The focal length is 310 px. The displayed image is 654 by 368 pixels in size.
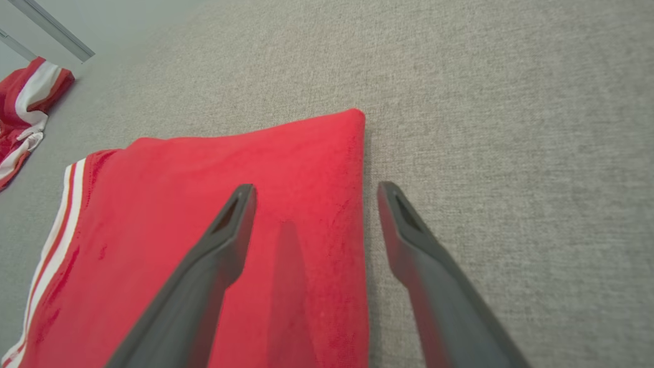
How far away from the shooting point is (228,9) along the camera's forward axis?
12.71 inches

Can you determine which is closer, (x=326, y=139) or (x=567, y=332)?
(x=567, y=332)

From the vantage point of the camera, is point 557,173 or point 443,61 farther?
point 443,61

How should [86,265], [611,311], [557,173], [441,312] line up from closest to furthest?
[441,312]
[611,311]
[557,173]
[86,265]

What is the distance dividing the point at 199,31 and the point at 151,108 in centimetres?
11.1

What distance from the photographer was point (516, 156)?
0.132 meters

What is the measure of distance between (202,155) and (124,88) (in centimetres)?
23.6

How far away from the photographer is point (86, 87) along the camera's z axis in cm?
39.1

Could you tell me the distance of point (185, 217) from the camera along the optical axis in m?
0.155

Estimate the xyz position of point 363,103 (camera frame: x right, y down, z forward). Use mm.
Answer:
(21, -45, 174)

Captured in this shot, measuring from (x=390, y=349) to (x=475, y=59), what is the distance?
0.470ft

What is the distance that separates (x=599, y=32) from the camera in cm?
14.2

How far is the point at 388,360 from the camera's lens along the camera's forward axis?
4.84 inches

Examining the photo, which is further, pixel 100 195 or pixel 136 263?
pixel 100 195

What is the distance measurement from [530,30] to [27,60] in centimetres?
114.7

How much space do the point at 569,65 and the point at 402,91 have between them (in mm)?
74

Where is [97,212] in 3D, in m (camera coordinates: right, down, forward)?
(-0.150, 0.019, 0.191)

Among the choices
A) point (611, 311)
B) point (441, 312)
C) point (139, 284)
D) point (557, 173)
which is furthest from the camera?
point (139, 284)

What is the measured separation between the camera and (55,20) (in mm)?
803

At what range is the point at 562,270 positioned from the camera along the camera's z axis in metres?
0.112

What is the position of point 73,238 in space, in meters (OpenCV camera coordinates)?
(-0.169, 0.037, 0.193)

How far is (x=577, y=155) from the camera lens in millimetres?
124

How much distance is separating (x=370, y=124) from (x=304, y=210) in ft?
0.206
